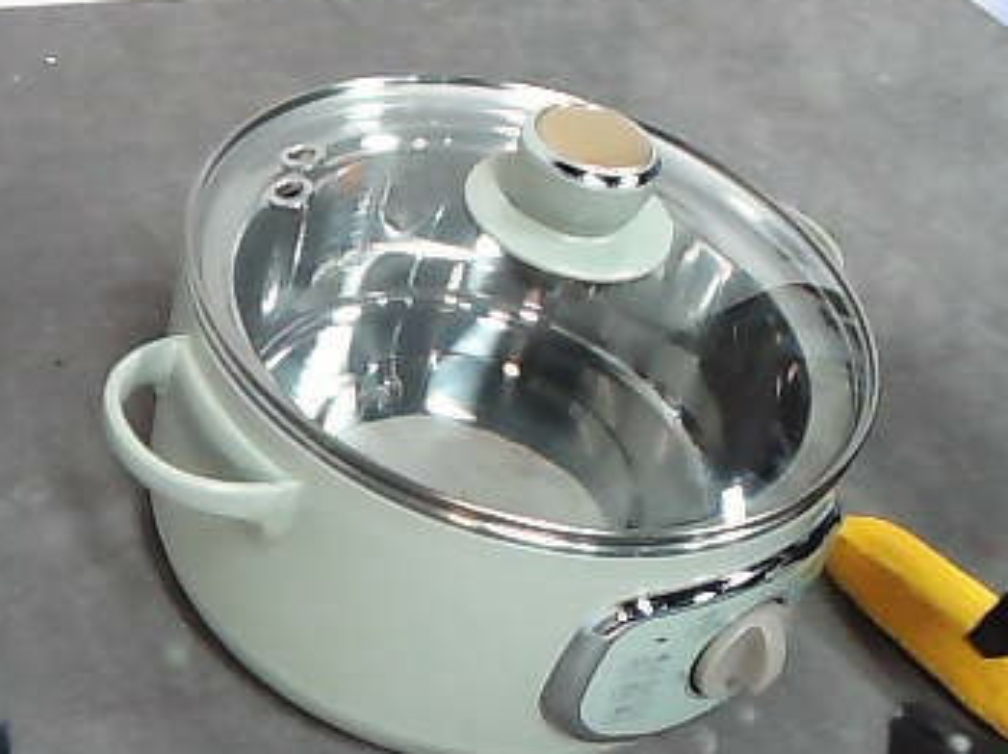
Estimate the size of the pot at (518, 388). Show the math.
True size ~ 22.3 cm
Edge pixels: (180, 283), (816, 574)
Apparent size = sqrt((816 - 180)**2 + (574 - 283)**2) = 699 px
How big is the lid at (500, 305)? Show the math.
True size ~ 23.5 cm
Edge pixels: (195, 198), (865, 434)
Apparent size = sqrt((865 - 195)**2 + (434 - 198)**2) = 710 px
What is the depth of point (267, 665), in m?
0.439
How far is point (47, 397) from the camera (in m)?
0.548
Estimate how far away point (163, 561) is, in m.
0.504
